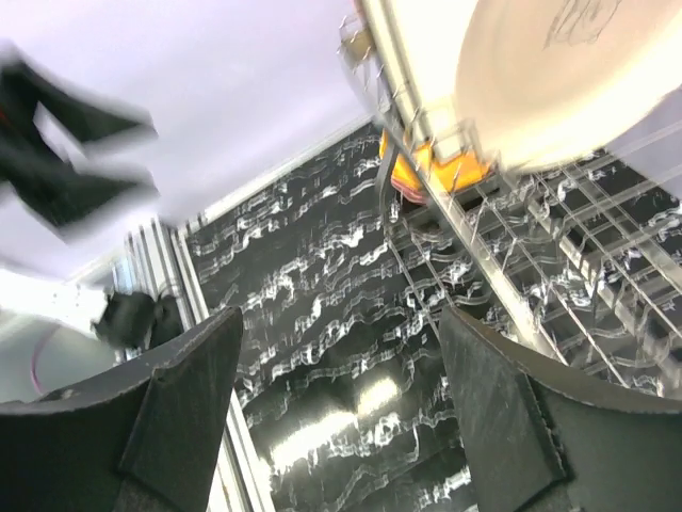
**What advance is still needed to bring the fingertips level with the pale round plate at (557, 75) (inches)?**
About 7.2 in.

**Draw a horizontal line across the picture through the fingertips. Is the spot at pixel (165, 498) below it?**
Yes.

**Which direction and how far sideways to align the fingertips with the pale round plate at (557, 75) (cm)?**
Right 14.1 cm.

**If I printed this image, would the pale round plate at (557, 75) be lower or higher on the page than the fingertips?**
Higher.

